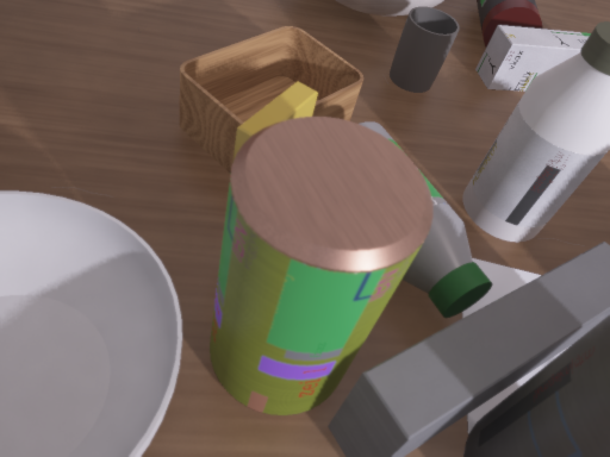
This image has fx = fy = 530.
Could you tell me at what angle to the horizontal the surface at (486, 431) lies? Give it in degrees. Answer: 90
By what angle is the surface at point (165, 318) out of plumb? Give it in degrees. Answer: 24
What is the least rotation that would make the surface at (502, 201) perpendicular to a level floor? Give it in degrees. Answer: 0
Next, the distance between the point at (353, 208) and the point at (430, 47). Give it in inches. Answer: 10.8
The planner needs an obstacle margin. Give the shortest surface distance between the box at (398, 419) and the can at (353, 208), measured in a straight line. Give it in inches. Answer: 0.4
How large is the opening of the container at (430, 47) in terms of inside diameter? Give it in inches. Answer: 1.4
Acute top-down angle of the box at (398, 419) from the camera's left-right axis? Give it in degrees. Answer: 32
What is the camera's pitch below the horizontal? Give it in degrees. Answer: 49
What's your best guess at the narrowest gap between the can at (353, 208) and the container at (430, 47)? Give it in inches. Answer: 8.6
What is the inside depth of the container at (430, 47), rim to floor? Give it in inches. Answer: 1.9
